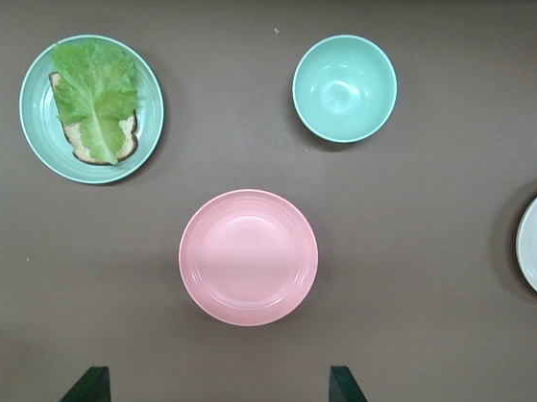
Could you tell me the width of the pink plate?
Approx. 20.0 centimeters.

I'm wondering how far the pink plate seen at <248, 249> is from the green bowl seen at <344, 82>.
Approx. 27.3 centimeters.

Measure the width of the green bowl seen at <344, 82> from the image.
Approx. 13.5 centimeters.

